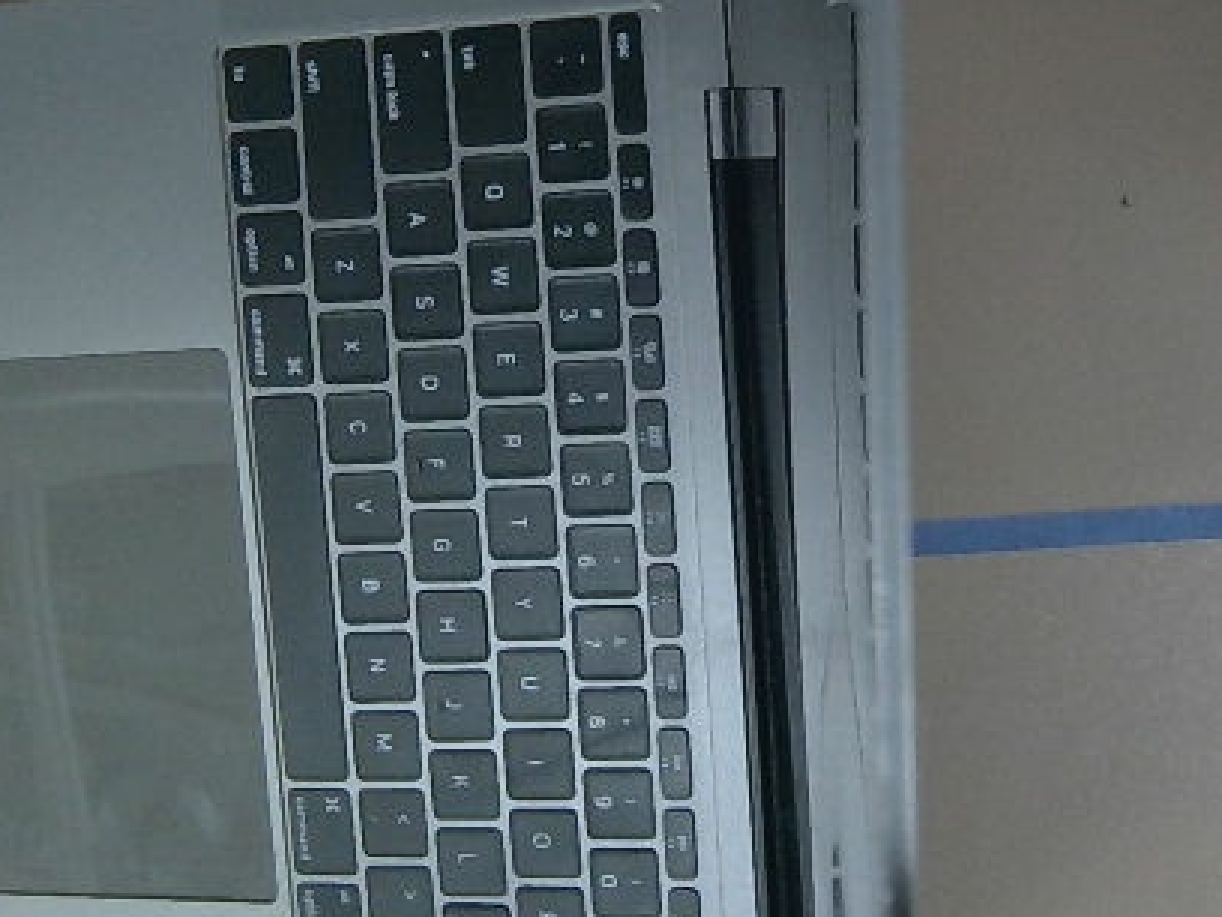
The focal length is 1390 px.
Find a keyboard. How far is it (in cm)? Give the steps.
Position in the image: (447, 256)
Edges: (264, 573), (679, 535)
Span in the image = sqrt((679 - 264)^2 + (573 - 535)^2) = 417 px
True span ≈ 10.7 cm
Depth = focal length * true span / span in the image = 1390 * 10.7 / 417 = 35.7 cm
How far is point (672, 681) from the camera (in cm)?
36.3
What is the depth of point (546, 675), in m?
0.361
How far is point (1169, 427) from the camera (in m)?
0.378
